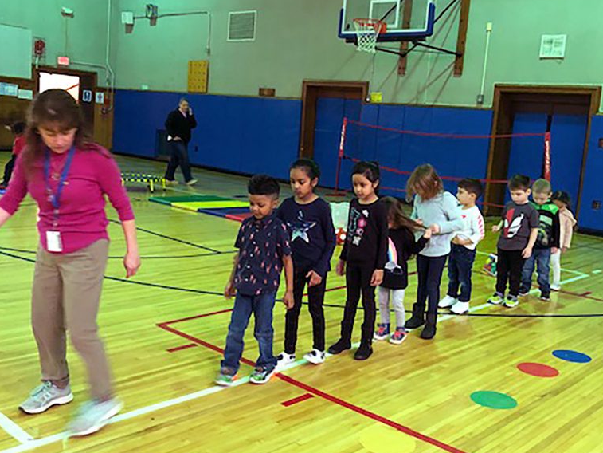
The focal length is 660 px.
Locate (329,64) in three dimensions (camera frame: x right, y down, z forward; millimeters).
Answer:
(602, -3460, 14227)

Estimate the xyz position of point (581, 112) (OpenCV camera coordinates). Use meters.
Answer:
(4.74, -1.94, 11.01)

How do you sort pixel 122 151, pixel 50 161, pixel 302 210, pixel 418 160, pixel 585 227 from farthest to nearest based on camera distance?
pixel 122 151 → pixel 418 160 → pixel 585 227 → pixel 302 210 → pixel 50 161

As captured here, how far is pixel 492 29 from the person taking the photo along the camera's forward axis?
11595mm

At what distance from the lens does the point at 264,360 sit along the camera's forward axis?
3744 millimetres

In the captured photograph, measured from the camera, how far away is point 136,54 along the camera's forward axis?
1889 centimetres

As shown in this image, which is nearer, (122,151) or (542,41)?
(542,41)

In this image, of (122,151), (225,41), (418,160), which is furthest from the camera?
(122,151)

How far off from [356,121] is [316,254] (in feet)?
34.7

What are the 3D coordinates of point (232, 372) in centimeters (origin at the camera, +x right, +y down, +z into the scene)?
(-38, 80, 372)

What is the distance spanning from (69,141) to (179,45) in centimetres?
1567

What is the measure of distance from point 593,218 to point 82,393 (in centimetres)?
942

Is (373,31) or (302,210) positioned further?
(373,31)

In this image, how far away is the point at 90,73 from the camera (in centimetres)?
1921

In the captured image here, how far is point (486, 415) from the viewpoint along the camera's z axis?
11.5 ft

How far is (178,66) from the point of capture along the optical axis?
17793 mm

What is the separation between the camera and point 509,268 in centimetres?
573

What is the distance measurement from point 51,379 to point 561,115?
33.4 ft

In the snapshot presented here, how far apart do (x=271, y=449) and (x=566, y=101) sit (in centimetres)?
990

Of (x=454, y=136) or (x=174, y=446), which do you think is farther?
(x=454, y=136)

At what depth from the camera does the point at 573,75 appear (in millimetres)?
10698

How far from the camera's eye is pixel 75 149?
2.85 meters

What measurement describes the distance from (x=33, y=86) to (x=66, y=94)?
54.2ft
